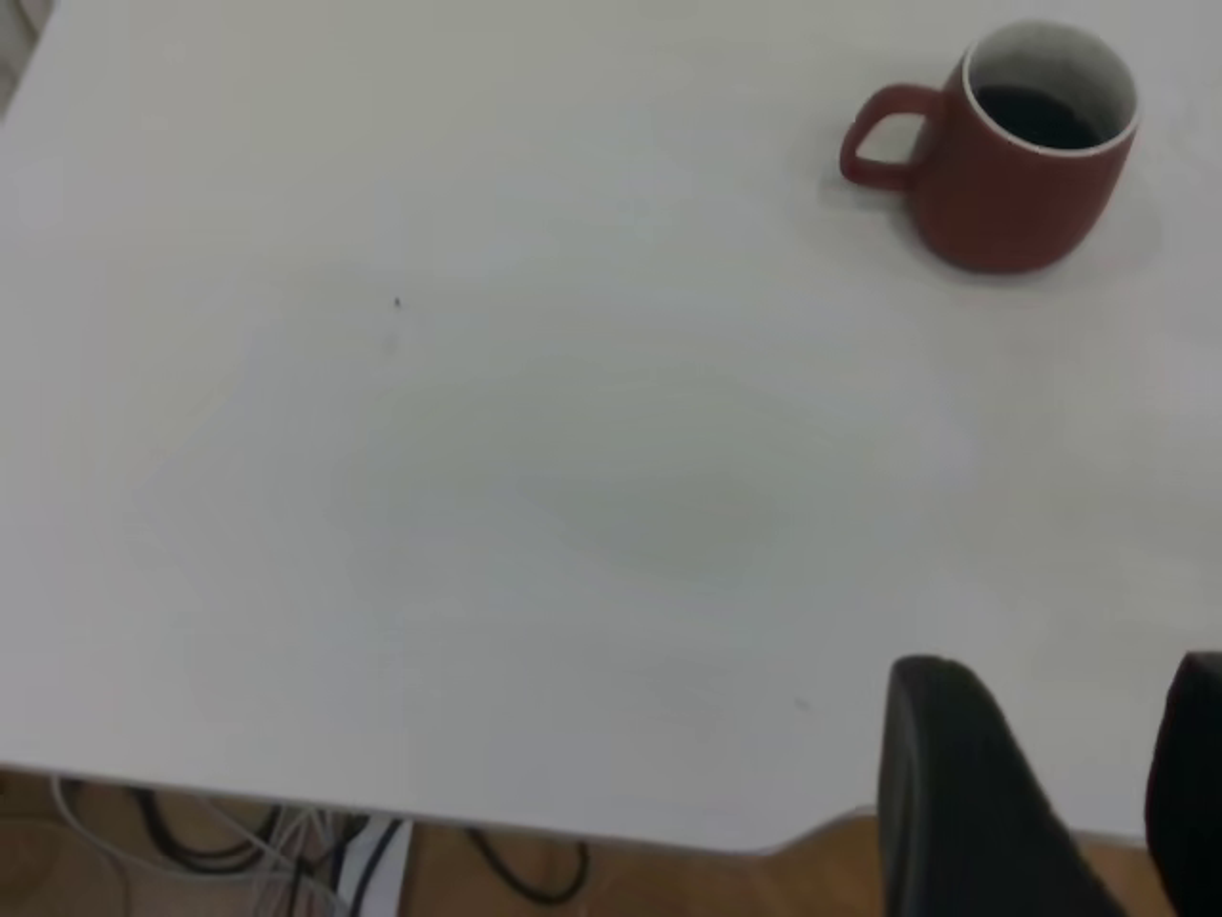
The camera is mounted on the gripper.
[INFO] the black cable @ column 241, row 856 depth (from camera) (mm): 1258
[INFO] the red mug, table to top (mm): 86
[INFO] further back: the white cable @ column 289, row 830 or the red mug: white cable
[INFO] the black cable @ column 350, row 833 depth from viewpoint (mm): 1267
